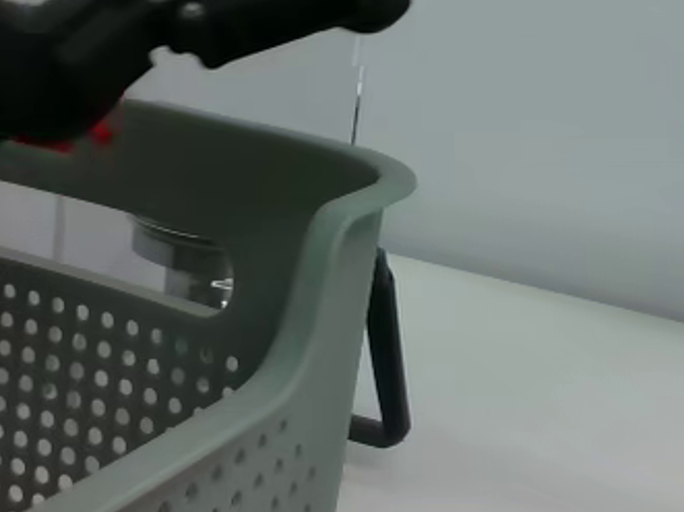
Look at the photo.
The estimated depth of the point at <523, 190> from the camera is 35.9 inches.
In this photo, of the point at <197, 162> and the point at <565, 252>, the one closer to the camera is the point at <197, 162>.
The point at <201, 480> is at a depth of 10.4 inches.
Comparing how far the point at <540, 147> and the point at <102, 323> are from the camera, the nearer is the point at <102, 323>.
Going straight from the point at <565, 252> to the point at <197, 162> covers 22.0 inches.
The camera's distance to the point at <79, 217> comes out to 24.9 inches.
